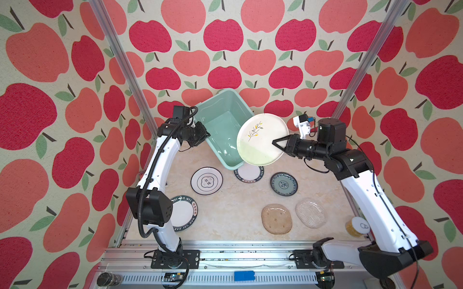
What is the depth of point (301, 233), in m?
0.829
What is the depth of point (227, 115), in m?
1.034
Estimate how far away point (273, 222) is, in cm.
85.8
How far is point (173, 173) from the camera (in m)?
1.035
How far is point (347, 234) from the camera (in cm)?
82.6
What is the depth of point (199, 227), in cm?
84.4
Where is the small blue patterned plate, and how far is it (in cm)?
(285, 184), 98.4 cm
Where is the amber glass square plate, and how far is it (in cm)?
(276, 219), 86.8 cm
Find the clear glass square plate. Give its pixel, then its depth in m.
(311, 211), 0.889 m
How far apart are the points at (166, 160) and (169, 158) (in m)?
0.022
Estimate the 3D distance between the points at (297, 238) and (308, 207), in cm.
17.1
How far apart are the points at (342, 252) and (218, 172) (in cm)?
65.7
